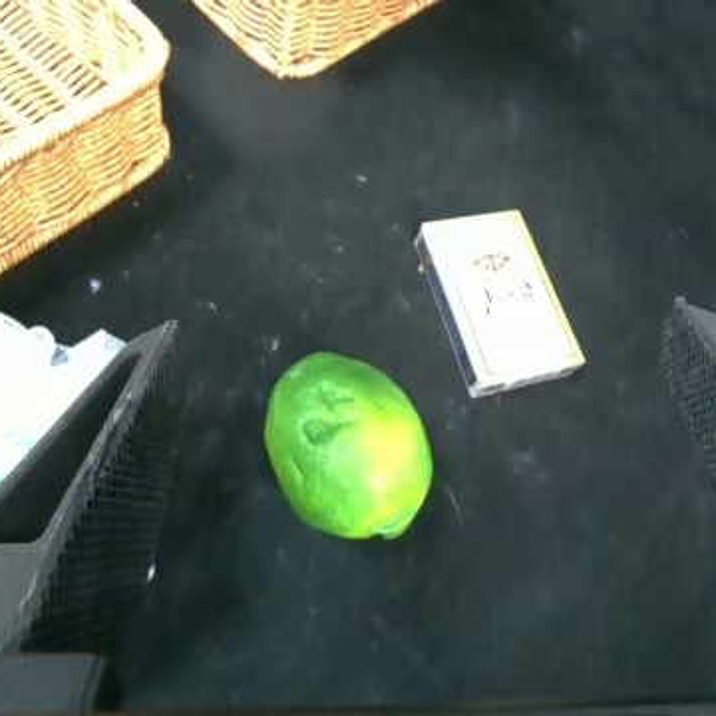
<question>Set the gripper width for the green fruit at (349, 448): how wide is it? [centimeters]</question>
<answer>Close to 6.5 cm.</answer>
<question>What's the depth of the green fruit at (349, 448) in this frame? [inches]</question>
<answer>About 9.6 in.</answer>
